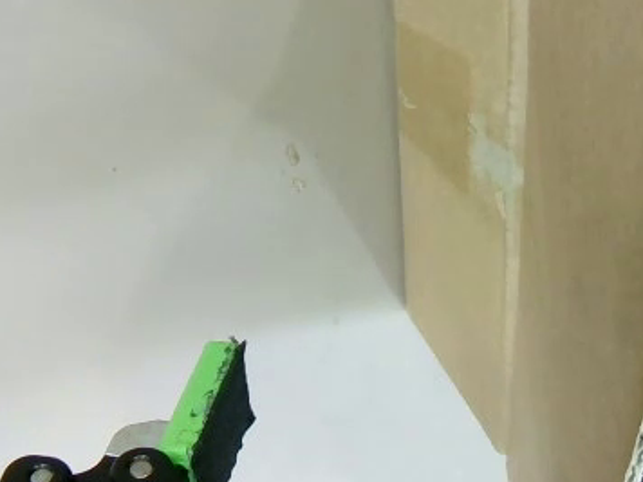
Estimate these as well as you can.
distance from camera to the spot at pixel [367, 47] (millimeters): 259
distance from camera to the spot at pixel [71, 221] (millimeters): 260
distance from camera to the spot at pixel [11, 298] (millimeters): 268
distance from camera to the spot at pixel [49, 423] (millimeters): 305
